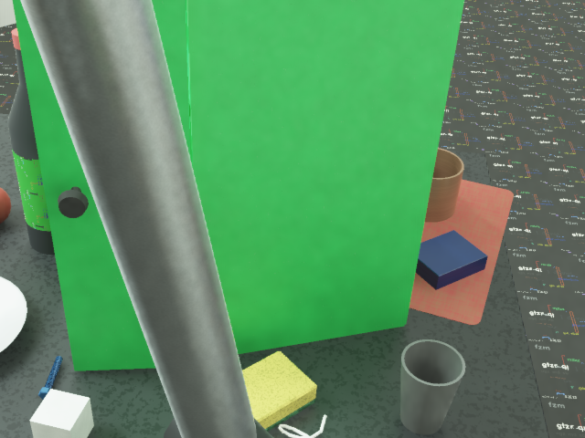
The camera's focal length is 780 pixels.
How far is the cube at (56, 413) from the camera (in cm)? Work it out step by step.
True size ≈ 5.6 cm
Opposite edges: (35, 413), (91, 413)
Apparent size = 91 - 35 = 56 px
Depth = focal length * true size / apparent size = 780 * 5.6 / 56 = 78.0 cm
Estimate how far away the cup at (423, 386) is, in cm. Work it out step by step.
True size ≈ 5.8 cm
Opposite edges: (400, 386), (457, 388)
Apparent size = sqrt((457 - 400)^2 + (388 - 386)^2) = 57 px
Depth = focal length * true size / apparent size = 780 * 5.8 / 57 = 79.4 cm
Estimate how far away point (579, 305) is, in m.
2.355
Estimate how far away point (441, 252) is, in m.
1.051
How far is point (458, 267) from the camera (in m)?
1.026
